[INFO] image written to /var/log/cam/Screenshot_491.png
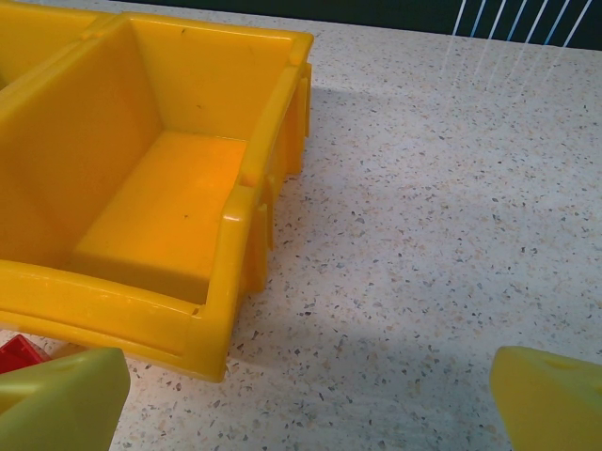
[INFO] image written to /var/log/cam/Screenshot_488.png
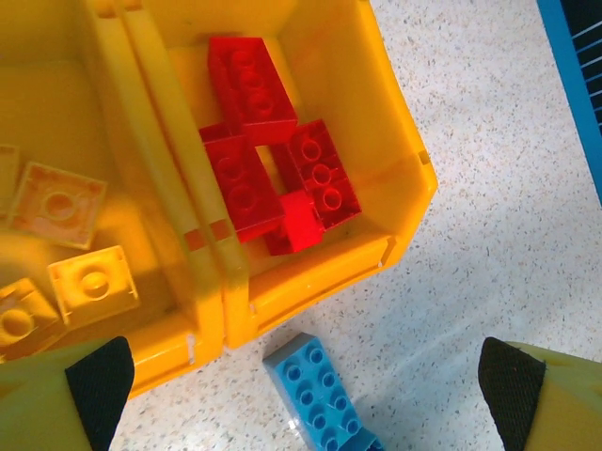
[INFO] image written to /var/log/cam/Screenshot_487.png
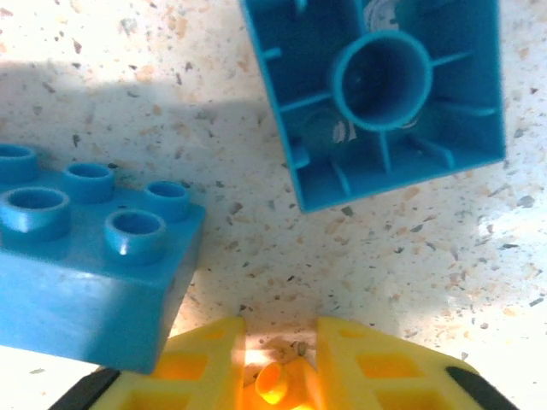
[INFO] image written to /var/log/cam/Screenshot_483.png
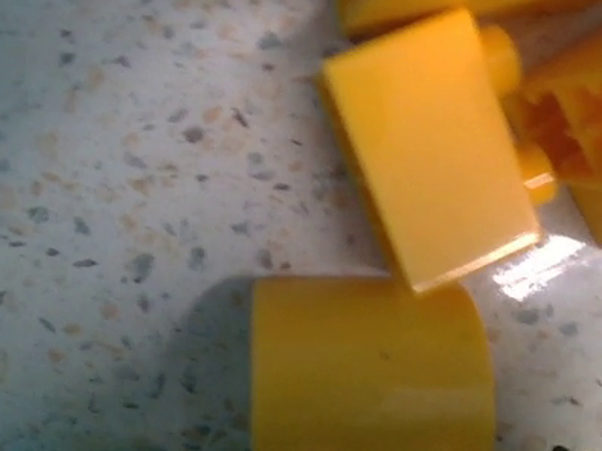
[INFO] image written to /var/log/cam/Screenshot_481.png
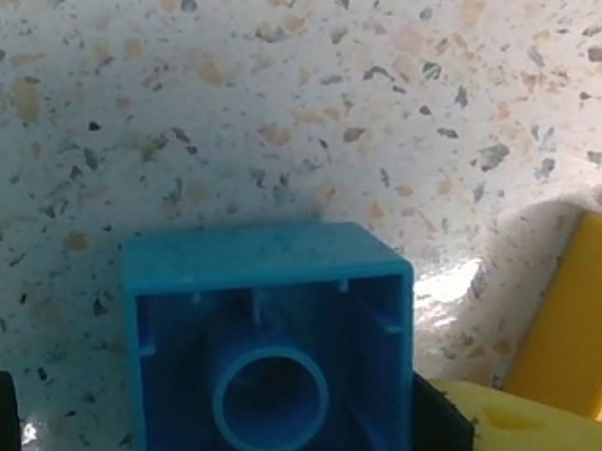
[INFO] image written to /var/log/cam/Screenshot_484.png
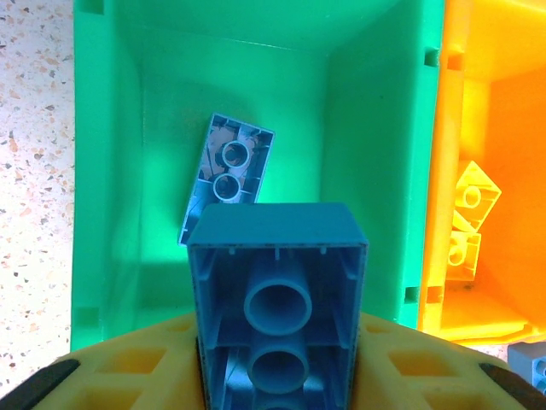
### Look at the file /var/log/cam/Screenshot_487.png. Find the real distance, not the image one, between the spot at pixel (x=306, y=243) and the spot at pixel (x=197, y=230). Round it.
From the spot at pixel (x=306, y=243) to the spot at pixel (x=197, y=230) it is 3 centimeters.

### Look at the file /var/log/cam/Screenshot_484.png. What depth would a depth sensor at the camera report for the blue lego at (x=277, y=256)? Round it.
In camera coordinates, the blue lego at (x=277, y=256) has a depth of 6 centimeters.

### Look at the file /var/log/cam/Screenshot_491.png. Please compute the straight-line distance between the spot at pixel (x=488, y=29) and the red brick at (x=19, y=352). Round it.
The 3D distance between the spot at pixel (x=488, y=29) and the red brick at (x=19, y=352) comes to 47 centimeters.

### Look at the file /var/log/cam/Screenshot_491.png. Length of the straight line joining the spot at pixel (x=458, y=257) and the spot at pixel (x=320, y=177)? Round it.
The Euclidean distance from the spot at pixel (x=458, y=257) to the spot at pixel (x=320, y=177) measures 10 centimeters.

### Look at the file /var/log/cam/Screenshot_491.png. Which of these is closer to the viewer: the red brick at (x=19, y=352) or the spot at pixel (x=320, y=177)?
Between the red brick at (x=19, y=352) and the spot at pixel (x=320, y=177), the one more in the foreground is the red brick at (x=19, y=352).

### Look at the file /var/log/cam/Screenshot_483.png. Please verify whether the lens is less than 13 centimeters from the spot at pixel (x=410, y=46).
Yep

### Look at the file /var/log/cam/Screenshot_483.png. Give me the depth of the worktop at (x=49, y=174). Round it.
By my estimate, the worktop at (x=49, y=174) is 9 centimeters from the camera.

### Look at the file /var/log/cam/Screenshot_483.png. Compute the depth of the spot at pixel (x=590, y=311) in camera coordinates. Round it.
The range from the camera to the spot at pixel (x=590, y=311) is 9 centimeters.

